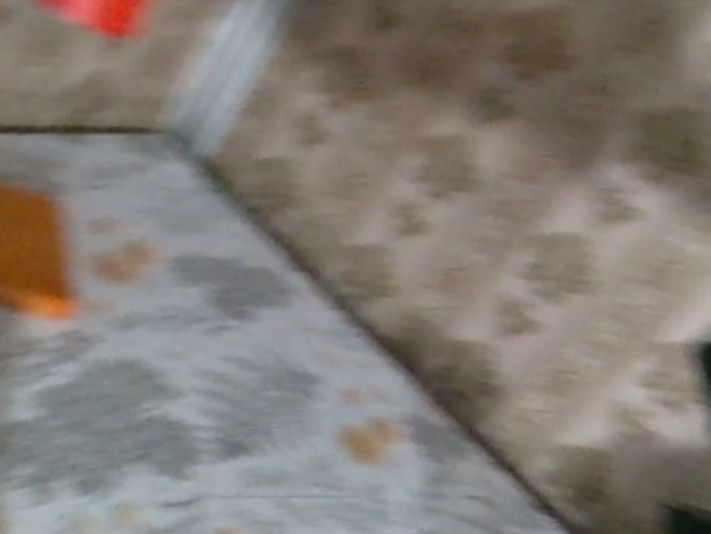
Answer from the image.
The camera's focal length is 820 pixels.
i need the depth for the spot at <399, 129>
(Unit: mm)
802 mm

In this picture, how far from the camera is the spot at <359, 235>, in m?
0.840 m

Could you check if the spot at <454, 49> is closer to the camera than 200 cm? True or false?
true

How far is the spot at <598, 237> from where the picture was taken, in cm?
72.2 cm

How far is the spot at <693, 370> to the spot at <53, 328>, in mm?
512 mm

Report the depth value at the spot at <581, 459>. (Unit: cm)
75.0 cm

